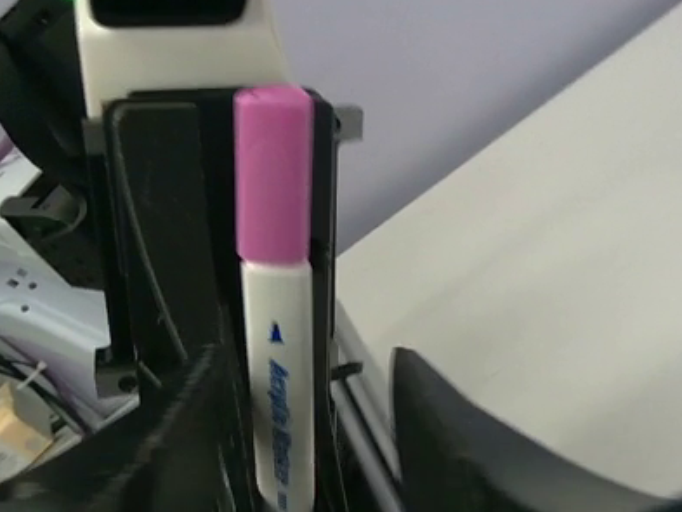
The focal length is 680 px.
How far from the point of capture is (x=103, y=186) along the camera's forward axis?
19.3 centimetres

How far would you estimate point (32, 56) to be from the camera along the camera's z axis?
0.231 metres

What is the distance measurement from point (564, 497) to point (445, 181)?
724 millimetres

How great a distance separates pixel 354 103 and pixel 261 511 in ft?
2.109

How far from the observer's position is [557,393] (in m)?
0.507

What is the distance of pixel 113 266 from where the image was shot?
0.203m

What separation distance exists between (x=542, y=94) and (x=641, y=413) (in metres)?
0.466

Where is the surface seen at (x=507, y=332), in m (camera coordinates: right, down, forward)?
(0.139, 0.064, 0.574)

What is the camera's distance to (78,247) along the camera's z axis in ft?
0.980

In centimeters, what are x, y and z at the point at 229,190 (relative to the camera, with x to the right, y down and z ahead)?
(-3.0, -1.7, 18.0)

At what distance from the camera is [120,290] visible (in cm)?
20.3

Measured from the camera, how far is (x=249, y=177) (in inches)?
4.59

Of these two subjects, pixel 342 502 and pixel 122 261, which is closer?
pixel 342 502

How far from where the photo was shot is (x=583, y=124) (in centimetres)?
71.5

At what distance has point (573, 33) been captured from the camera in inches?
31.19

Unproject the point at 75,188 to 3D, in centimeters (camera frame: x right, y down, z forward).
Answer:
(-11.2, -2.9, 28.3)

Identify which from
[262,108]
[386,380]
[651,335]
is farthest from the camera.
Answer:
[386,380]

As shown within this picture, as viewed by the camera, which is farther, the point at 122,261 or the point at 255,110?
the point at 122,261

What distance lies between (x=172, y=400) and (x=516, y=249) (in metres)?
0.564

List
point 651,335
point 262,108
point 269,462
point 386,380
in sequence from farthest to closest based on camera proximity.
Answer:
point 386,380, point 651,335, point 269,462, point 262,108

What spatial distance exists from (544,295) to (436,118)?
291 millimetres

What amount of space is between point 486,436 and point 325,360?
0.263ft

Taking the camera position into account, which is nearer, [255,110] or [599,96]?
[255,110]
